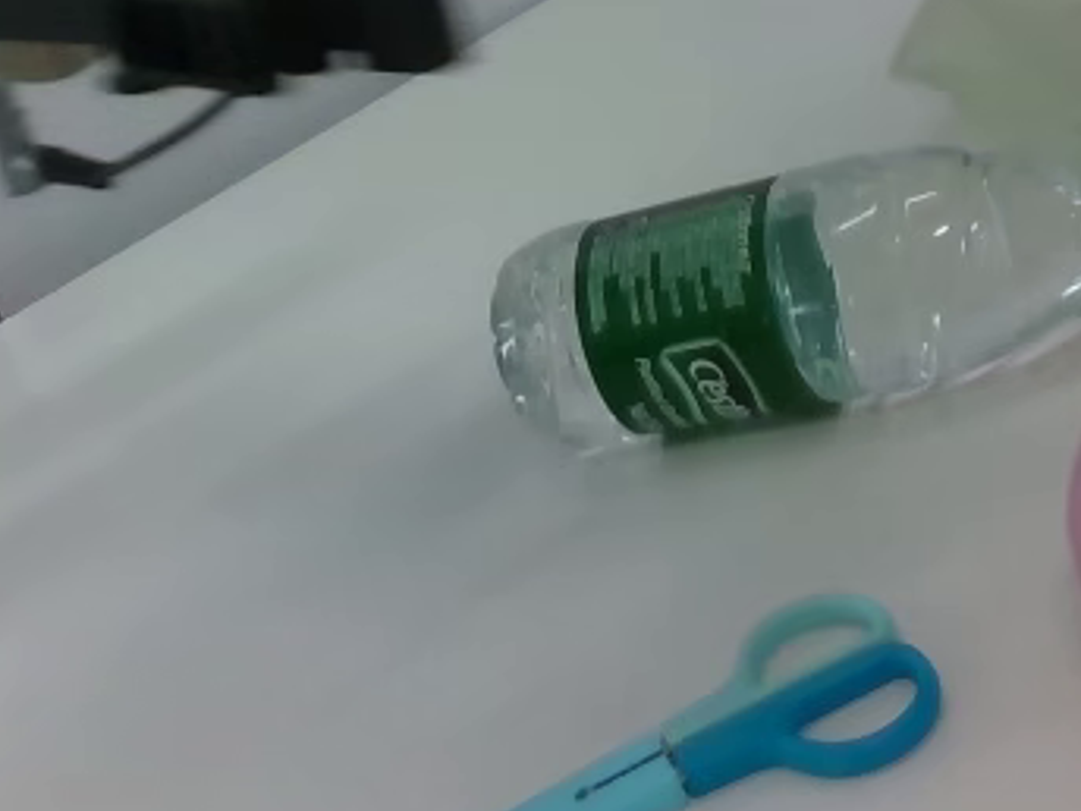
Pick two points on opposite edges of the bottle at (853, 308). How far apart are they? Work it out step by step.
Real span ≈ 5.8 cm
Endpoints: (820, 168), (876, 400)
Span in pixels = √((876 - 820)² + (400 - 168)²) = 239 px
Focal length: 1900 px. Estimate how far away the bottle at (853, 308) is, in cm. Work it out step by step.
Distance = focal length × real span / span in pixels = 1900 × 5.8 / 239 = 46.1 cm
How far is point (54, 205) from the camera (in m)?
0.914
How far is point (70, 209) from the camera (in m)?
0.917
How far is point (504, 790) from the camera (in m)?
0.411
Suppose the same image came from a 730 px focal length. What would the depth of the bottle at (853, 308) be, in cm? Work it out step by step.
Distance = focal length × real span / span in pixels = 730 × 5.8 / 239 = 17.7 cm
